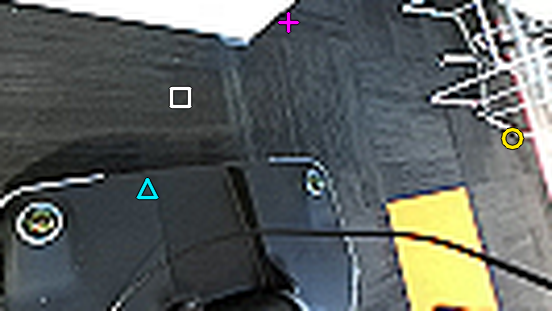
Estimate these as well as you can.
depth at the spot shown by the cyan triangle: 2.0 feet
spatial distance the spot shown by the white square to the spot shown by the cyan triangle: 1.4 feet
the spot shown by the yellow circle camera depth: 7.7 feet
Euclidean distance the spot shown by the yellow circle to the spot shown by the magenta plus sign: 5.8 feet
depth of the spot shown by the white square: 3.2 feet
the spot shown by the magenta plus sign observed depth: 4.3 feet
